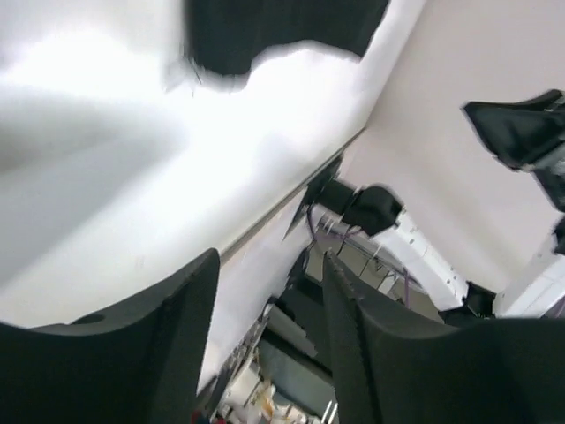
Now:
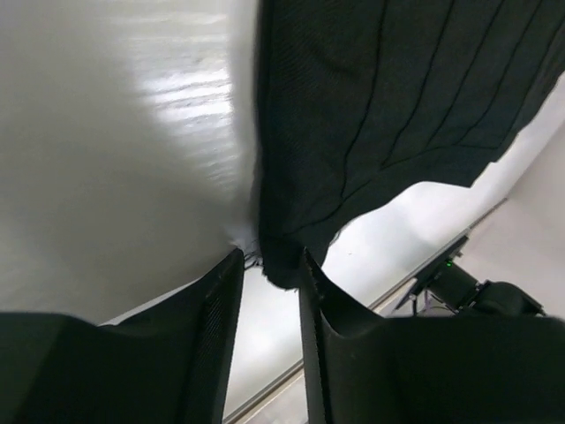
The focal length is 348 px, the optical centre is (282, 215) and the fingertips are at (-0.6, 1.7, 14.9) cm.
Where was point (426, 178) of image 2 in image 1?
[316, 38]
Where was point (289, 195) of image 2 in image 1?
out of view
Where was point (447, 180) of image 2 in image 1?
[335, 43]
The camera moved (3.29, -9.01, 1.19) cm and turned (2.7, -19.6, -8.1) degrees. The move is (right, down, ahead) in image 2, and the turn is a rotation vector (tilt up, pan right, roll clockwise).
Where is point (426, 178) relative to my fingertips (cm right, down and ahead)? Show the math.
In image 1: (316, 38)
Lens distortion: small
Corrected for the turn = (316, 38) rotated by (-2.7, 19.6, 8.1) degrees = (470, 56)
Parallax in y = 56 − 178 = -122 px
Pixels from centre = 56 − 215 = -159 px
Depth = (focal length × move down − pixels from centre × move ahead) / parallax = (348 × (-9.01) − (-159) × 1.19) / (-122) = (-3135.48 − (-189.21)) / (-122) = -2946.27 / (-122) = 24.1 cm
Right of the camera = (x − centre x) × depth / focal length = (426 − 282) × 24.1 / 348 = 10.0 cm
Down from the camera = (y − centre y) × depth / focal length = (178 − 215) × 24.1 / 348 = -2.6 cm
Offset = (right, down, depth) − fingertips = (10.0, -2.6, 24.1) − (-0.6, 1.7, 14.9) = (10.6, -4.3, 9.2) cm
Would the fingertips close on that exact spot? no
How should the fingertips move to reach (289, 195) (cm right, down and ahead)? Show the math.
In image 1: out of view, so can't triangulate
Depth ≈ 13.2 cm
Right of the camera = (x − centre x) × depth / focal length = (289 − 282) × 13.2 / 348 = 0.3 cm
Down from the camera = (y − centre y) × depth / focal length = (195 − 215) × 13.2 / 348 = -0.8 cm
Offset = (right, down, depth) − fingertips = (0.3, -0.8, 13.2) − (-0.6, 1.7, 14.9) = (0.9, -2.5, -1.7) cm
Would the fingertips close on that exact spot? no
